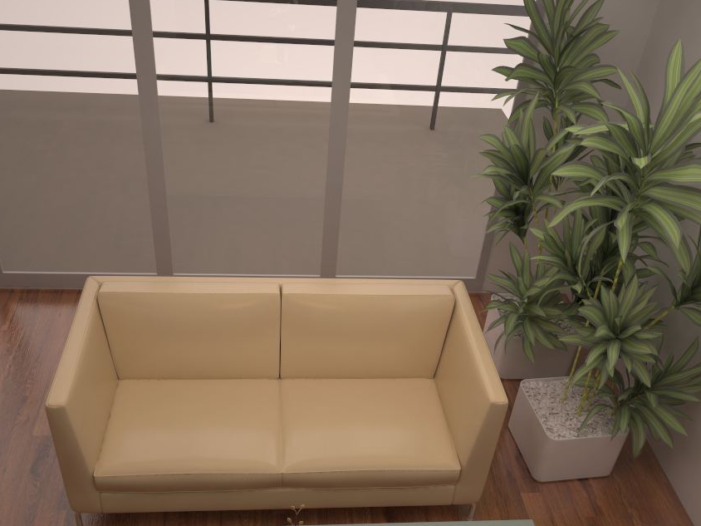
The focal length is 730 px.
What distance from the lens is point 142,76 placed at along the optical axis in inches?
154

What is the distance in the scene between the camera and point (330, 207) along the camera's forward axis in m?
4.43

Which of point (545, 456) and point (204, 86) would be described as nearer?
point (545, 456)

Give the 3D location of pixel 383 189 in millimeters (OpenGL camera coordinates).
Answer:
(194, 429, -4405)

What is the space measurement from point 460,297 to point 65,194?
235cm

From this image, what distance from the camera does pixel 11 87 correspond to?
3875mm

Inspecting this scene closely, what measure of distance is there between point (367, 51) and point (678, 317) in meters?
2.08

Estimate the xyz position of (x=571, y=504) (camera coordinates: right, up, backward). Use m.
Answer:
(1.07, -1.16, -3.45)

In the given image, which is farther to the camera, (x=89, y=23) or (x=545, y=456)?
(x=89, y=23)

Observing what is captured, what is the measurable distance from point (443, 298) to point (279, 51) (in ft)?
5.16

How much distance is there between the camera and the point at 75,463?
2.83 meters

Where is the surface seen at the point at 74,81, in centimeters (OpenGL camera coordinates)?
(-143, 94, -389)

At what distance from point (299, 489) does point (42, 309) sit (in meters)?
2.22

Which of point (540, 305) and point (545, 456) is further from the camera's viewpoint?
point (540, 305)

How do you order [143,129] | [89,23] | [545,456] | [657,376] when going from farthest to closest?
[143,129]
[89,23]
[545,456]
[657,376]

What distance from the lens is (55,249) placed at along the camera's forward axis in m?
4.41

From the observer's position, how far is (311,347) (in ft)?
11.1

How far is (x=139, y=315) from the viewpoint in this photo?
3.23 metres

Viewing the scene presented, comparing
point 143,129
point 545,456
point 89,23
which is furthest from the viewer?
point 143,129

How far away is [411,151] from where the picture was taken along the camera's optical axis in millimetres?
4287

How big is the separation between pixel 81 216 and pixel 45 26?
1068 mm

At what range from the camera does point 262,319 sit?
3.31 m

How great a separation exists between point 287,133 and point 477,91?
107 cm
